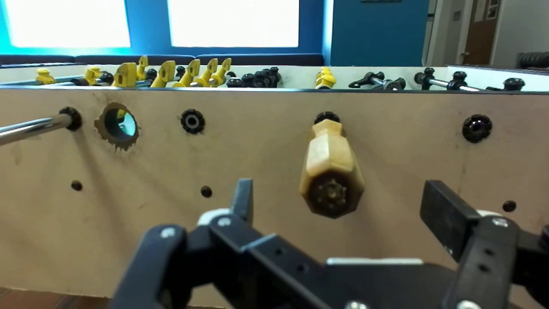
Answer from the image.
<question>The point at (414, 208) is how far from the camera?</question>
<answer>Approx. 34.2 centimetres.</answer>
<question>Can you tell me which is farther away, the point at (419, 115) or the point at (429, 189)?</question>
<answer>The point at (419, 115).</answer>
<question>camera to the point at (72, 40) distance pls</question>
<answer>Approx. 260.5 centimetres.</answer>
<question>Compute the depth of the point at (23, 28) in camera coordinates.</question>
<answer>Approx. 257.8 centimetres.</answer>
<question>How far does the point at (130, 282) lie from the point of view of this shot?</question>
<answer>Approx. 8.6 centimetres.</answer>
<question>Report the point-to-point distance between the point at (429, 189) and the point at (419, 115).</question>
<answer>Approx. 18.9 centimetres.</answer>
